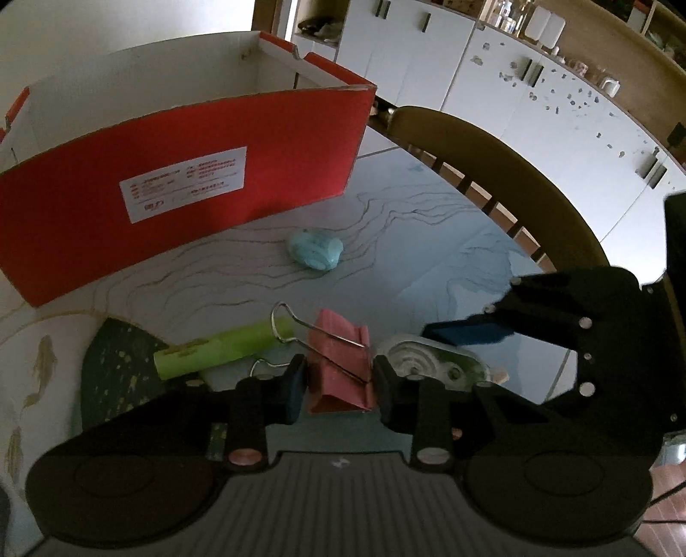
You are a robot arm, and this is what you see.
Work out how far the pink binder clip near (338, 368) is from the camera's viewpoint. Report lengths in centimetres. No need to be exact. Approximately 15 centimetres.
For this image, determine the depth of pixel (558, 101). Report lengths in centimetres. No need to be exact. Approximately 116 centimetres.
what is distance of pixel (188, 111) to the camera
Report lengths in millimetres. Estimated at 134 millimetres.
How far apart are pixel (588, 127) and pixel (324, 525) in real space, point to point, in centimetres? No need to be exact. approx 185 centimetres
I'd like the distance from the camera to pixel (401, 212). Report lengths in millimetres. The depth is 290 millimetres.
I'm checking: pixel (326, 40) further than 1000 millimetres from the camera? Yes.
